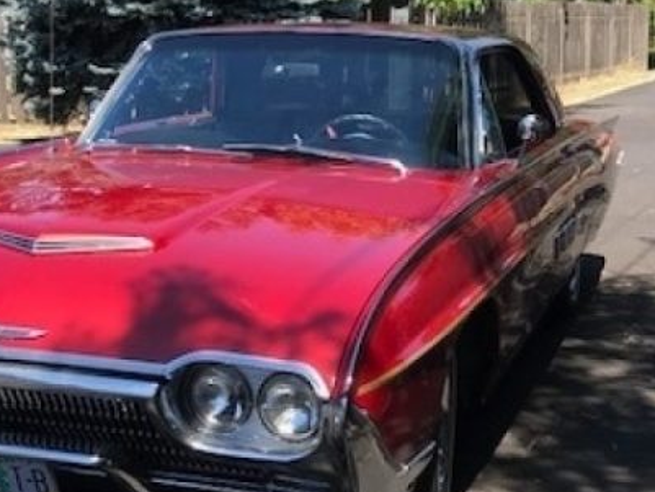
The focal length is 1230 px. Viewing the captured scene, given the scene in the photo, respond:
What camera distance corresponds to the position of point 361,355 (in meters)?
3.04

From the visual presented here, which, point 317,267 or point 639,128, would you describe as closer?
point 317,267

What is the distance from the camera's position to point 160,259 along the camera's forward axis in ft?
10.9

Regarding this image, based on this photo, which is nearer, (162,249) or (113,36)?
(162,249)

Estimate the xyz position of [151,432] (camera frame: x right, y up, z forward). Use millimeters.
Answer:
(-442, -464, 3084)

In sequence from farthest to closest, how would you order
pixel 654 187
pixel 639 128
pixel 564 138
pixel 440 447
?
pixel 639 128 > pixel 654 187 > pixel 564 138 > pixel 440 447

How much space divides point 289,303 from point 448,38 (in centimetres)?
218

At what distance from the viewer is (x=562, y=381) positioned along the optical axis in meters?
5.86

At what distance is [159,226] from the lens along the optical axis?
11.6 ft

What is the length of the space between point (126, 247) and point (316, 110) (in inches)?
60.6

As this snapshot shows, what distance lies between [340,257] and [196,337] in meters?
0.53

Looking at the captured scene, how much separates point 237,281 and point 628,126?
53.4ft

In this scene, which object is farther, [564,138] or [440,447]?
[564,138]

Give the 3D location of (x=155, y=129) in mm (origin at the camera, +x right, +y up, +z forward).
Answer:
(-689, 465, 4890)

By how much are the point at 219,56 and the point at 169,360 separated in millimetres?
2258

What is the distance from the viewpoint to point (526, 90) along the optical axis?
19.8 ft

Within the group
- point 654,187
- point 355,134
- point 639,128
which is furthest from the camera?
point 639,128

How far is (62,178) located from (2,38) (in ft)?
38.0

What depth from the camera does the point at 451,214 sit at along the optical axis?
3.85 meters

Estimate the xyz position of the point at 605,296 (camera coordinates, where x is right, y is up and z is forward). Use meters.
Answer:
(1.66, -0.30, 7.64)

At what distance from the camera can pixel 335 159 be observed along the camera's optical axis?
4.49 meters

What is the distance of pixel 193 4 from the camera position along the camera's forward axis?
13366mm

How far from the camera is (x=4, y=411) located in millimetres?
3194
